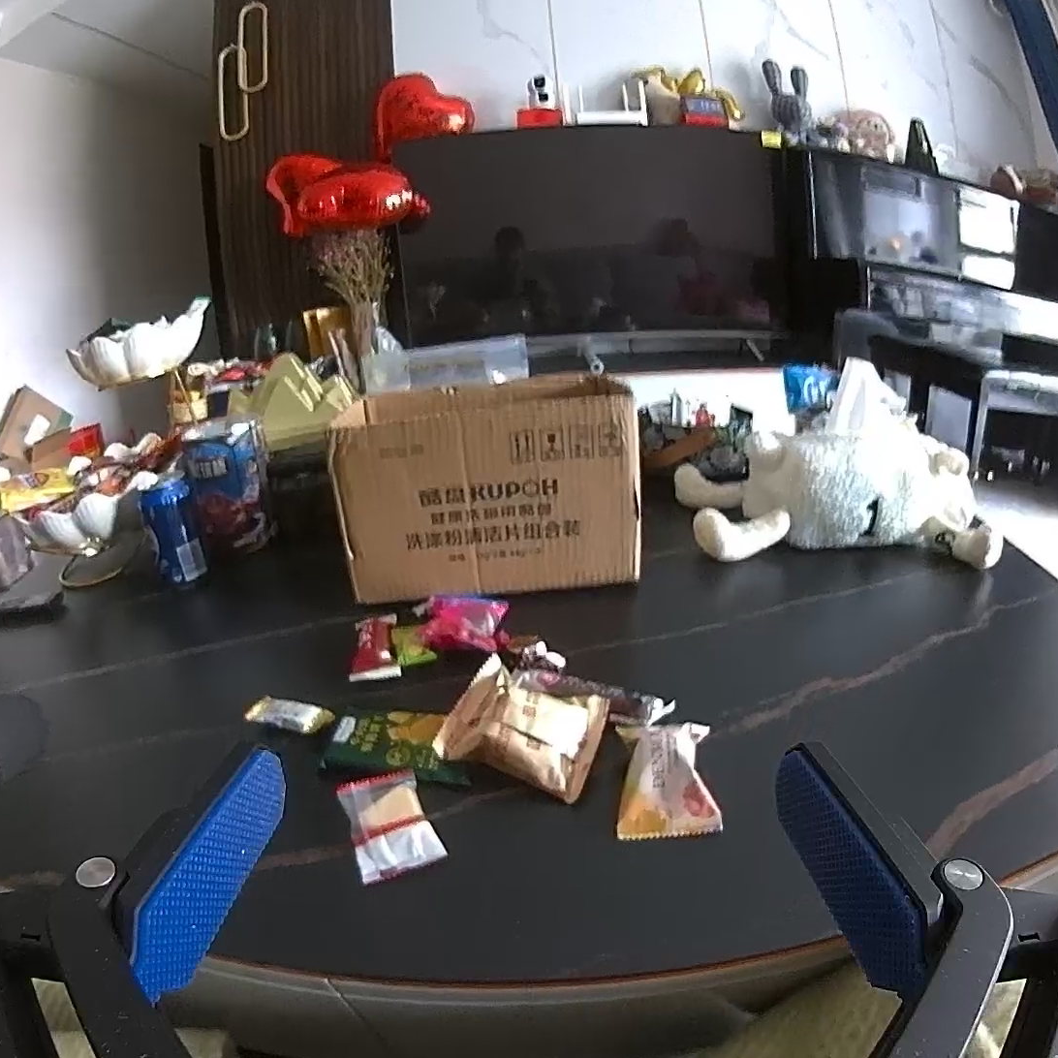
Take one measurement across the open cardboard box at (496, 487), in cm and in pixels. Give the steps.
Actual size ≈ 23.3 cm
Opposite edges: (335, 501), (640, 475)
Size in the image = √((640 − 335)² + (501 − 475)²) = 306 px
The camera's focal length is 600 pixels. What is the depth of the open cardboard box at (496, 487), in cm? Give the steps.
Distance = focal length × actual size / size in the image = 600 × 23.3 / 306 = 45.7 cm
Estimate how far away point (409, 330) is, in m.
1.755
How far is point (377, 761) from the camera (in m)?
0.316
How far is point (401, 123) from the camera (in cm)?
142.3
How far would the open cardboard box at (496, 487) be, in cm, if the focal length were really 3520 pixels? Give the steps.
Distance = focal length × actual size / size in the image = 3520 × 23.3 / 306 = 268.0 cm
